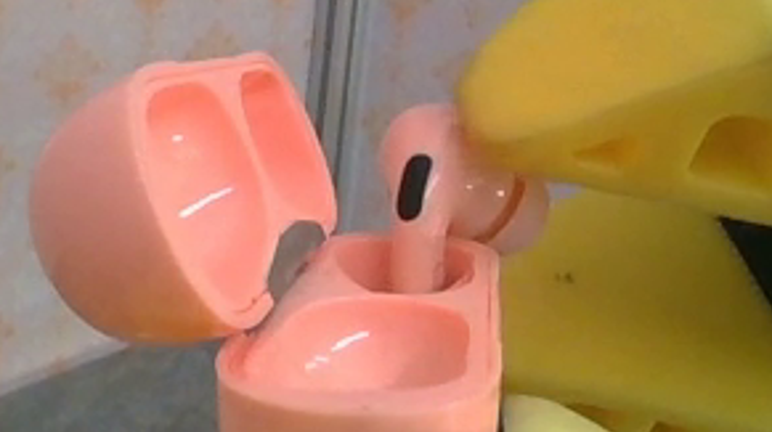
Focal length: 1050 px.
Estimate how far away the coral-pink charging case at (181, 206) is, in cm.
7.6
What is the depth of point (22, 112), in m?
0.715
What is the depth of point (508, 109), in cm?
11.7
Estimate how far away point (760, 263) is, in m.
0.166
